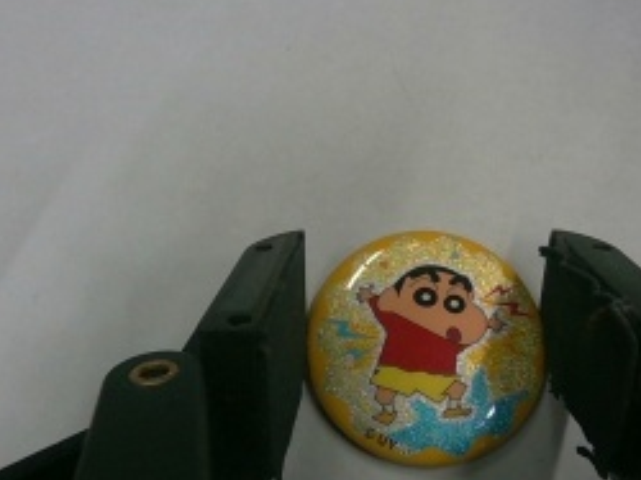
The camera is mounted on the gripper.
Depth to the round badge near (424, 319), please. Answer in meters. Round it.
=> Roughly 0.10 m
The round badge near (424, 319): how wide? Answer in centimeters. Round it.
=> Roughly 4 cm
